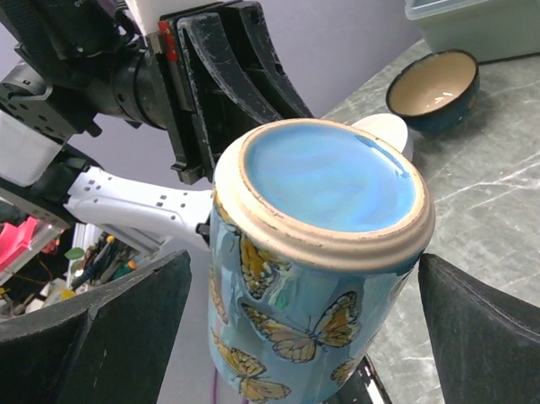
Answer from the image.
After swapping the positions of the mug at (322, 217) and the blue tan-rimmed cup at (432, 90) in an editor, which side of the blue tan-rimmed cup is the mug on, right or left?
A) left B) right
B
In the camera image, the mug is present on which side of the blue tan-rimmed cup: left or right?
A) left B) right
A
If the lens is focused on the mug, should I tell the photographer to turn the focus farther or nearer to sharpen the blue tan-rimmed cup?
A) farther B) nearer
A
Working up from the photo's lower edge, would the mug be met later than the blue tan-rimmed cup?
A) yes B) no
B
